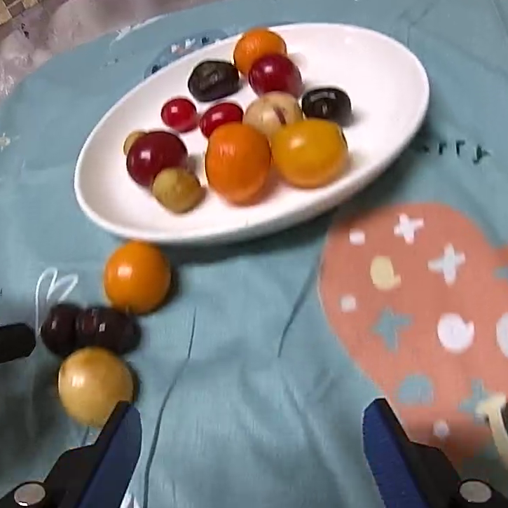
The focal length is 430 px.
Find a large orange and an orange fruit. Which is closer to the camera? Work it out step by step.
Large orange: at (258, 41), depth ≈ 30.3 cm
Orange fruit: at (239, 158), depth ≈ 22.5 cm
Comparison: 22.5 < 30.3
Closer to the camera: orange fruit
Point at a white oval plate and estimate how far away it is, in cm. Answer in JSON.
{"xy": [383, 79], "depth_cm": 26.8}
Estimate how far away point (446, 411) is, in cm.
15.7
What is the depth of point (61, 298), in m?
0.265
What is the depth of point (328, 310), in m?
0.200
